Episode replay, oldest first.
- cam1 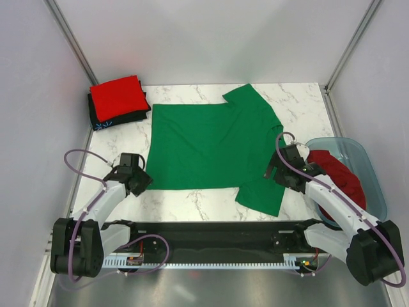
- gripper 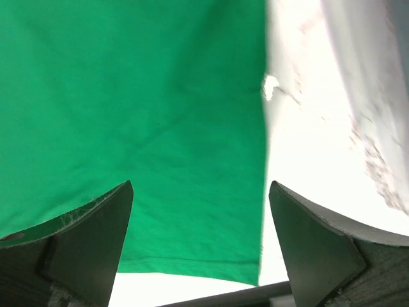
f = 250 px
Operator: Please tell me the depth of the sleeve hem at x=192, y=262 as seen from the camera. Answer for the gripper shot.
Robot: 24.2 cm.
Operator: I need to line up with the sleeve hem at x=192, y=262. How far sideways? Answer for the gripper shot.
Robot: Left by 0.9 cm.
